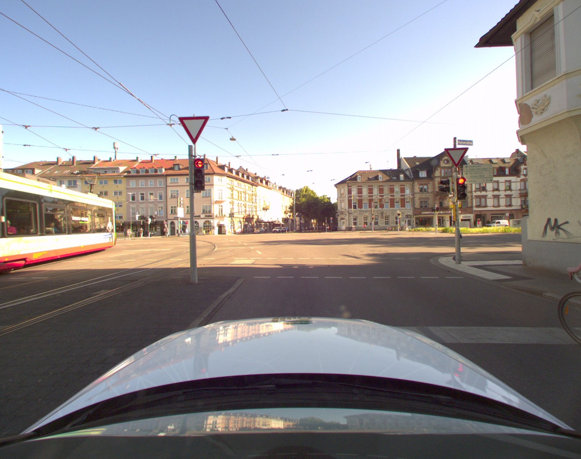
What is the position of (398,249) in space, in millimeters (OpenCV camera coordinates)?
(6088, 1115, 13892)

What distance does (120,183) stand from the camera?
2431 inches

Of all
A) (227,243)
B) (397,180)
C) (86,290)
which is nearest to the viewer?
(86,290)

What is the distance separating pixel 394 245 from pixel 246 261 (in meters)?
10.8

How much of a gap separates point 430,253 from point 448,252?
1180 mm

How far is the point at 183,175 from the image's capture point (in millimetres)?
57796

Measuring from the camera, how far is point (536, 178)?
7331mm

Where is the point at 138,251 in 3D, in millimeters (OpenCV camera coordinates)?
(-9430, 1319, 15156)

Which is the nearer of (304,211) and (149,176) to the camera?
(149,176)

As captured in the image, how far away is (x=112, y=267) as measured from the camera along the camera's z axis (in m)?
8.98

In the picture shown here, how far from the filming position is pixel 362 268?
8423 mm

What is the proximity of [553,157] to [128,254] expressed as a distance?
17.8 meters

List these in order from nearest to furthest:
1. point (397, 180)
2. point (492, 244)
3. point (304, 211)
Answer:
point (492, 244) < point (397, 180) < point (304, 211)

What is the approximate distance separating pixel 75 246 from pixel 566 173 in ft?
60.0

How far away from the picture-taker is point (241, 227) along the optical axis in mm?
67304

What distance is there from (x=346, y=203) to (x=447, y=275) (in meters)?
51.7

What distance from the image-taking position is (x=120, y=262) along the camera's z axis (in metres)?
10.3

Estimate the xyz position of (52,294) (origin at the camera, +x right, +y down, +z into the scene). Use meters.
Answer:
(-5.38, 1.43, 5.53)

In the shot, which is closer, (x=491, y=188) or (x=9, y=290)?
(x=9, y=290)

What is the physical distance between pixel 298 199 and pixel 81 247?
192 feet

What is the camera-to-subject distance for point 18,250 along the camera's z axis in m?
8.07

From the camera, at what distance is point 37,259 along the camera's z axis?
9.11m

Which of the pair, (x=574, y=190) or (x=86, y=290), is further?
(x=574, y=190)
